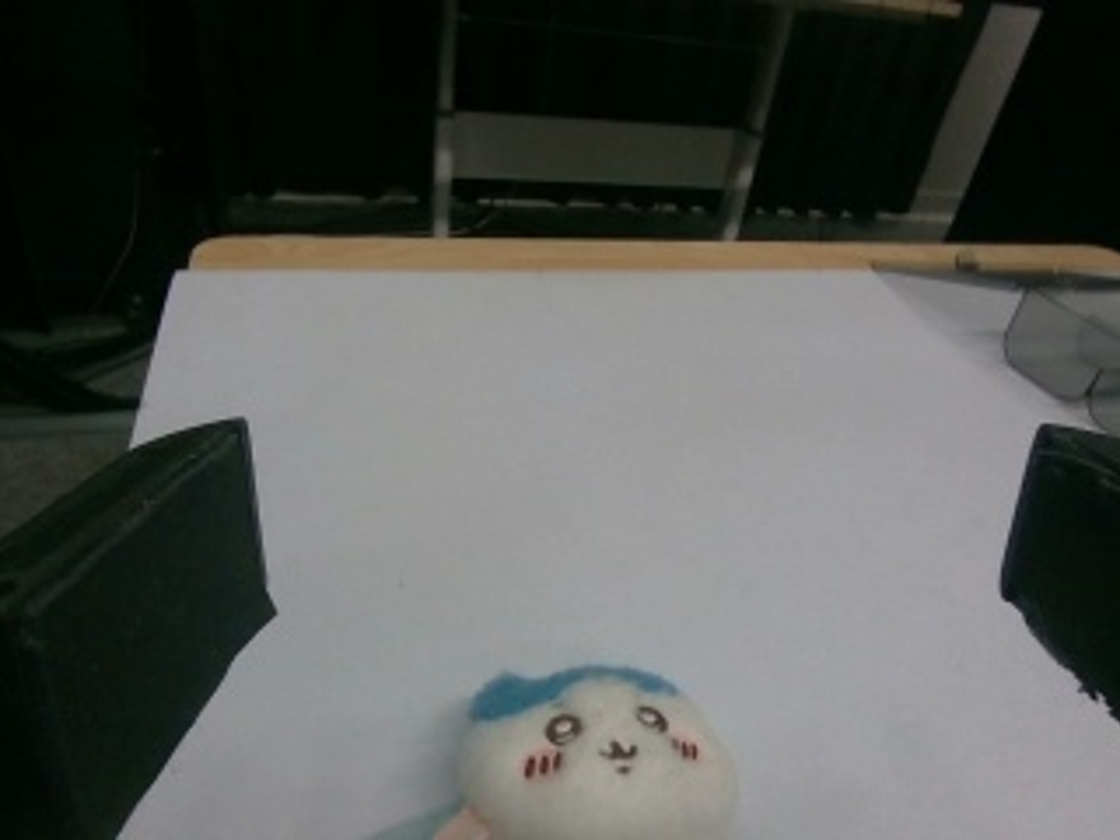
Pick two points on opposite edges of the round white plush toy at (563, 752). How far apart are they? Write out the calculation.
Real span: about 6.1 cm
Endpoints: (463, 752), (722, 752)
Span in the image = 722 - 463 = 259 px
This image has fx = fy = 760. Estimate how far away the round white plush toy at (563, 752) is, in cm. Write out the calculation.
Distance = focal length * real span / span in the image = 760 * 6.1 / 259 = 17.9 cm
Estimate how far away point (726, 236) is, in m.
1.951
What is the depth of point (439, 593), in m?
0.241
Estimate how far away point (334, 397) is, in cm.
32.3
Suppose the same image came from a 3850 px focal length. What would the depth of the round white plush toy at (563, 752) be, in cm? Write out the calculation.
Distance = focal length * real span / span in the image = 3850 * 6.1 / 259 = 90.7 cm
